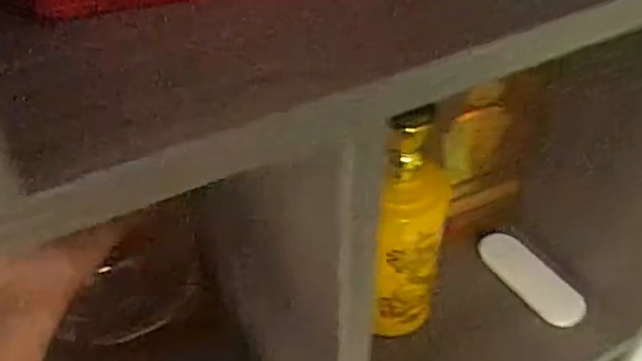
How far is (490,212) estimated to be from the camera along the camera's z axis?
688 millimetres

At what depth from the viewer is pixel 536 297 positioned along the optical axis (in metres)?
0.611

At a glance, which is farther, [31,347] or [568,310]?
[568,310]

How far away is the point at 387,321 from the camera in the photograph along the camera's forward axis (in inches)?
22.00

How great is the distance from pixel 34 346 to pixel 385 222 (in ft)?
0.905

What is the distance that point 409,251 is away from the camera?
50.9 centimetres

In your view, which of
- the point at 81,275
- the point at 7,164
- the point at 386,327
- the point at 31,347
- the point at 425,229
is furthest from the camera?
the point at 386,327

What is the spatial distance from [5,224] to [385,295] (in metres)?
0.405

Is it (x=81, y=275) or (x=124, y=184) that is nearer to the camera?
(x=124, y=184)

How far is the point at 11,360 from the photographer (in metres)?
0.326

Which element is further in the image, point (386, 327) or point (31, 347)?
point (386, 327)

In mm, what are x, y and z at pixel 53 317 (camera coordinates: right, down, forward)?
(-151, 78, 353)

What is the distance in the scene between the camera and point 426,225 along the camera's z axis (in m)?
0.502

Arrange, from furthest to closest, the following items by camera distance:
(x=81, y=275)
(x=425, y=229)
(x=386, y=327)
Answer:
(x=386, y=327)
(x=425, y=229)
(x=81, y=275)

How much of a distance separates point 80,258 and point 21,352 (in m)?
0.064

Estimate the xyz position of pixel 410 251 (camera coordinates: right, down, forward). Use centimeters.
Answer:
(7.3, 5.8, 51.0)

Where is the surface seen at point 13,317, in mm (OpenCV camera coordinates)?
(-168, 75, 341)

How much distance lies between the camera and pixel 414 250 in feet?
1.671

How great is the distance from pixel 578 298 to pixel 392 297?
0.639ft

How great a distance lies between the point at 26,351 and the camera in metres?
0.334

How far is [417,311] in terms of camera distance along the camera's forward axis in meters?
0.563

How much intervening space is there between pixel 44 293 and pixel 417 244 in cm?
28.1

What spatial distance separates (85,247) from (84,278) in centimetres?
1.8
